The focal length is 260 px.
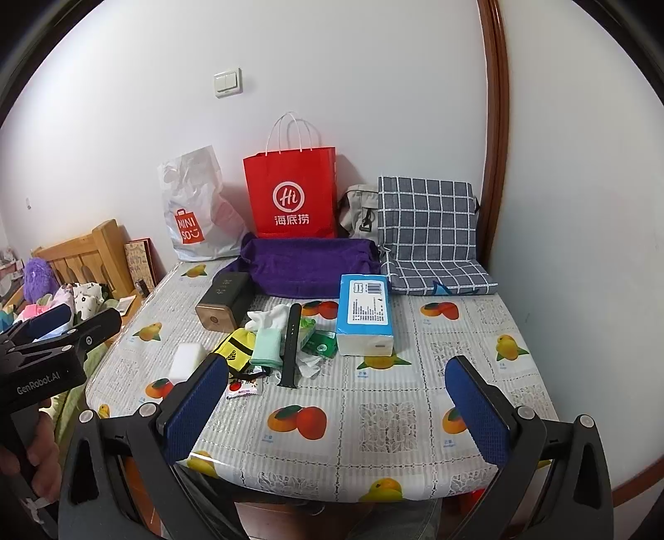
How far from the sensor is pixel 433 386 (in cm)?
35.1

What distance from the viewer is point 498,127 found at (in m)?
0.546

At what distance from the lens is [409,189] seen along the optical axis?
58.1cm

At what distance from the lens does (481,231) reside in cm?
74.0

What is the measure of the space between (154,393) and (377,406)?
377mm

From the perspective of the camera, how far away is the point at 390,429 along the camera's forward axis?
0.300m

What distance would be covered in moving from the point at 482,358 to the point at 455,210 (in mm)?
387

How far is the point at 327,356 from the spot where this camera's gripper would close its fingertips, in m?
0.295

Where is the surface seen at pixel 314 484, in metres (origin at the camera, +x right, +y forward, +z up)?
(-0.028, 0.242, -0.248)

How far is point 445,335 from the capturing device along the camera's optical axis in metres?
0.437

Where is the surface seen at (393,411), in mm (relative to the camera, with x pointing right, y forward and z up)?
(78, 322, -181)

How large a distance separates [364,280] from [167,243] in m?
0.840

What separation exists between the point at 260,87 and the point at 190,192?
37.2 cm

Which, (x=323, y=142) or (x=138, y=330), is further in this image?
(x=323, y=142)

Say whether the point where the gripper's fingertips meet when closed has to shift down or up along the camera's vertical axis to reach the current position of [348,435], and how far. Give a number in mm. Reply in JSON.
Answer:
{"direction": "down", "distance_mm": 167}

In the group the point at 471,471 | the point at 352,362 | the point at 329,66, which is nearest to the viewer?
the point at 471,471

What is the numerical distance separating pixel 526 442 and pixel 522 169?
2.433ft

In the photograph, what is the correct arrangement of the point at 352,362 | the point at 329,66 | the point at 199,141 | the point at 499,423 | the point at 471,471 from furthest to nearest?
the point at 199,141
the point at 329,66
the point at 352,362
the point at 471,471
the point at 499,423

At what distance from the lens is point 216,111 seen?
0.594 m

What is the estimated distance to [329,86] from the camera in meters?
0.564

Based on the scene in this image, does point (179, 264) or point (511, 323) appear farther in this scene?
point (179, 264)

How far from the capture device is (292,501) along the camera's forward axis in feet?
0.789

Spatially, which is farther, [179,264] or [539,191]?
[179,264]

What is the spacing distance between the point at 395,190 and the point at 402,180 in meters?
0.035

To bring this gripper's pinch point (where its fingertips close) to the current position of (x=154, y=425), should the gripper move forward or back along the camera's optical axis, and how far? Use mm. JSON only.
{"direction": "back", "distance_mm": 73}

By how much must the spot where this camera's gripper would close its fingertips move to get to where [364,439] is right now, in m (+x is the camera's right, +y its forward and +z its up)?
(0.035, 0.162, -0.170)

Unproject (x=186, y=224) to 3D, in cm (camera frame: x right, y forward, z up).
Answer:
(-40.6, 59.1, 15.7)
